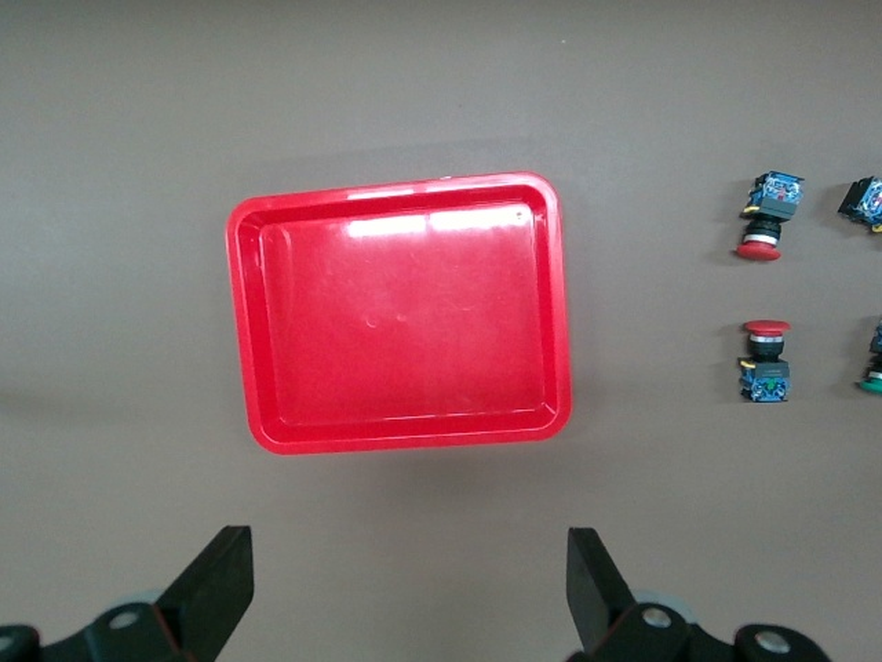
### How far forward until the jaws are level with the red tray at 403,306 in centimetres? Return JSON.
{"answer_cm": 39.8}

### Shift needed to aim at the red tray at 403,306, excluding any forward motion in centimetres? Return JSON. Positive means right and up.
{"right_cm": -3.4, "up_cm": 5.9}

